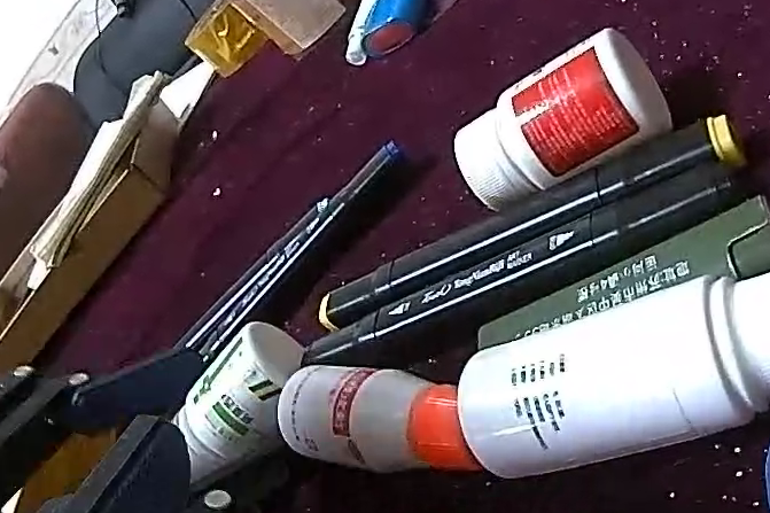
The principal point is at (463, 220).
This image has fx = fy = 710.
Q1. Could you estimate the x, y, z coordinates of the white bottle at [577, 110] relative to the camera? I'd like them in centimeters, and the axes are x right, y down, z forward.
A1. [2.8, -3.0, 18.0]

